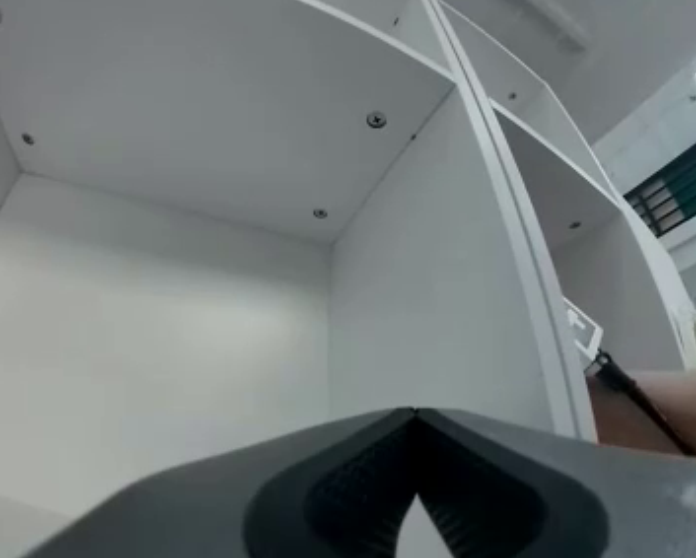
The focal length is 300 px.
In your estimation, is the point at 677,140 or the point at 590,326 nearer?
the point at 590,326

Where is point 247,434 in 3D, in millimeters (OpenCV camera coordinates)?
(-93, 138, 253)

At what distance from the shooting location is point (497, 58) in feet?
1.212

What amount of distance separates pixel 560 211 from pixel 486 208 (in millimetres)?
234

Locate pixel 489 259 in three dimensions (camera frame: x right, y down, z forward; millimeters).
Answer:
(65, -9, 125)

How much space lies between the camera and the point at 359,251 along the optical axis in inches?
10.92

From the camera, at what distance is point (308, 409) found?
28.1cm

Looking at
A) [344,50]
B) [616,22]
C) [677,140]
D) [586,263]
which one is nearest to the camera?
[344,50]

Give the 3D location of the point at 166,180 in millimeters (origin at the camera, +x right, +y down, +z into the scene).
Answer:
(-179, -92, 269)

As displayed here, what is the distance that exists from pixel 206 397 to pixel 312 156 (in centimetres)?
22.8

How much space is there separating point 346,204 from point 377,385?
0.577 feet

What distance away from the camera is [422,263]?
177mm

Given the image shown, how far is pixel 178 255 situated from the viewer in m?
0.292

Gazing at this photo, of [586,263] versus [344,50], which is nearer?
[344,50]

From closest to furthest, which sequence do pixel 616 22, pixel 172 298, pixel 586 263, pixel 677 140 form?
pixel 172 298 → pixel 586 263 → pixel 616 22 → pixel 677 140

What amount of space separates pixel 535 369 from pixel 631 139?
5.062 m

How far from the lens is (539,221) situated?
0.301 metres

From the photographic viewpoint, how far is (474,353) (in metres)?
0.125

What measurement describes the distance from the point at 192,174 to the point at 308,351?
20.4 cm

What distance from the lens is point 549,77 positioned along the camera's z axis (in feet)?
8.842

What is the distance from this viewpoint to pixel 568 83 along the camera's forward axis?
2674mm

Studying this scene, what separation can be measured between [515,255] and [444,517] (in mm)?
106

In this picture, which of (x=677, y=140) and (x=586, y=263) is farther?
(x=677, y=140)
